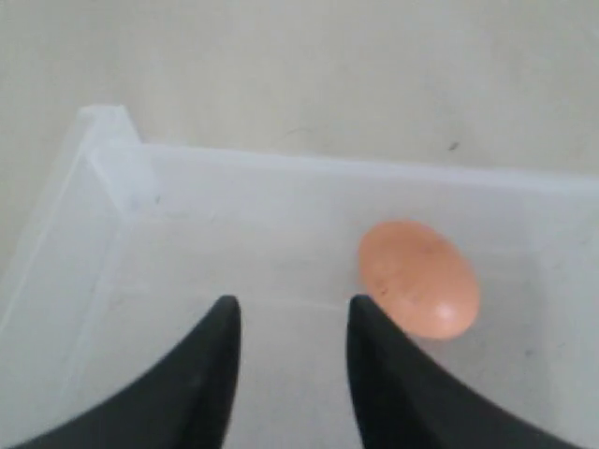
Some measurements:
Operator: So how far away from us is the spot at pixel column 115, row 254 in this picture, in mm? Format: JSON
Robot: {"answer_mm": 247}
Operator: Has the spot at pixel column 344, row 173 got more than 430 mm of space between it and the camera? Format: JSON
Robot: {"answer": false}
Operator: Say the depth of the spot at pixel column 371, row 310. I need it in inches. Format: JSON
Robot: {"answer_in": 4.2}
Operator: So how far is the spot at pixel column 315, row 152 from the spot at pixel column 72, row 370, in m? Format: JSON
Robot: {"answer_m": 0.167}
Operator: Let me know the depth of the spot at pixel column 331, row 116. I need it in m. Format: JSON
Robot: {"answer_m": 0.283}
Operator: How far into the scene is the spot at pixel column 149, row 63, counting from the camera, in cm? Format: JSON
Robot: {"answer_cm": 32.0}
